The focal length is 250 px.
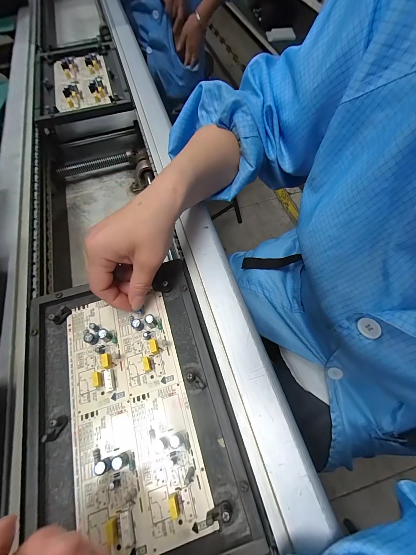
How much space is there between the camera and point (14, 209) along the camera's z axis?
0.32 metres

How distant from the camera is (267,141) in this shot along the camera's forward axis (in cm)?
31.0

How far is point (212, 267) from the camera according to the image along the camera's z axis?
0.28 m

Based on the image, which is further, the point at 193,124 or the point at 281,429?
the point at 193,124

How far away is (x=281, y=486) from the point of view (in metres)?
0.19

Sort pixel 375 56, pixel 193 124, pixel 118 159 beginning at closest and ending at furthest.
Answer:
1. pixel 375 56
2. pixel 193 124
3. pixel 118 159

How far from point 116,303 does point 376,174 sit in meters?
0.25

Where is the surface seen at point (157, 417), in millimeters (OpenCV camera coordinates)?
(-45, 126, 222)

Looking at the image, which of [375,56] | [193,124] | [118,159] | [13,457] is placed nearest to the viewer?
[375,56]

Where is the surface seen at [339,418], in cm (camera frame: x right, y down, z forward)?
(19.5, 20.9, 36.6)

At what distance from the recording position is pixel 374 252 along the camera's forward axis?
0.22 metres

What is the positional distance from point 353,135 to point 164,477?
0.33 meters

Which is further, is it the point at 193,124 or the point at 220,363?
the point at 193,124

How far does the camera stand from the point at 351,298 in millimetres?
242

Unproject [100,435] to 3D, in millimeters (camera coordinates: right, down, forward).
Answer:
(-95, 139, 217)

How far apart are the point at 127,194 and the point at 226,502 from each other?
48.9 cm

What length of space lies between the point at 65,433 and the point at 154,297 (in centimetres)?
14.6

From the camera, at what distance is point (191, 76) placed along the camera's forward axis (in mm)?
982

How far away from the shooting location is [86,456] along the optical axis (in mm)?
209

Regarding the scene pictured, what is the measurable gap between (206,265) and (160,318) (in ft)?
0.26

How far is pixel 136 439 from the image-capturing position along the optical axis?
0.21m

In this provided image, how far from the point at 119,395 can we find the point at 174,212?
17.9cm

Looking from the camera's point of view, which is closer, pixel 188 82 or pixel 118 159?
pixel 118 159
